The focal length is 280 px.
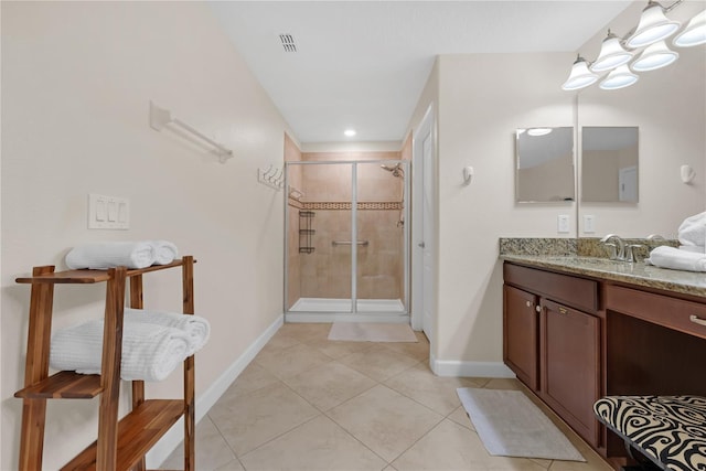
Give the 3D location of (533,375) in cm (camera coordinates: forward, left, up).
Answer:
(164, -105, -81)

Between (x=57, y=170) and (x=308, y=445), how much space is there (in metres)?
1.49

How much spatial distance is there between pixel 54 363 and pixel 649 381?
2090 mm

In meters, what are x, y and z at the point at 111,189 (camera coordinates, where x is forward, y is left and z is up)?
(1.03, 0.88, 0.17)

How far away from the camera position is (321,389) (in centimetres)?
189

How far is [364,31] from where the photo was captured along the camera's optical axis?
1.86 metres

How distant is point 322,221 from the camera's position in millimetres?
3914

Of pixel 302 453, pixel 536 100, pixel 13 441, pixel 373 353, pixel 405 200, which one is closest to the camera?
pixel 13 441

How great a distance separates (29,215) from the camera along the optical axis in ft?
2.52

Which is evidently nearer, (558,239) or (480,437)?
(480,437)

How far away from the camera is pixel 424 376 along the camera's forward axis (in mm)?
2086

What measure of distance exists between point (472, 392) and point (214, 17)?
287 cm

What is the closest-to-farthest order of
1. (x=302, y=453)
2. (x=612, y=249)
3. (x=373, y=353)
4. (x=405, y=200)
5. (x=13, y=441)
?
(x=13, y=441)
(x=302, y=453)
(x=612, y=249)
(x=373, y=353)
(x=405, y=200)

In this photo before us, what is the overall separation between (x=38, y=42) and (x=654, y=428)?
213cm

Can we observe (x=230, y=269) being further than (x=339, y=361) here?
No

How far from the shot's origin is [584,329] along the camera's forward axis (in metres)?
1.28

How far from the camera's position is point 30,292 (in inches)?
30.4

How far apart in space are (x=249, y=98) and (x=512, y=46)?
6.55 feet

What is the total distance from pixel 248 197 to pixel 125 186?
121 cm

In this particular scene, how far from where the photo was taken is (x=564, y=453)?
1.34 m

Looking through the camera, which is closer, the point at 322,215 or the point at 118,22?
the point at 118,22

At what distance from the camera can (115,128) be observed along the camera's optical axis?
1.04 m

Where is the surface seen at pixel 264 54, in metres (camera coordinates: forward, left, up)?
(2.11, 0.66, 1.35)
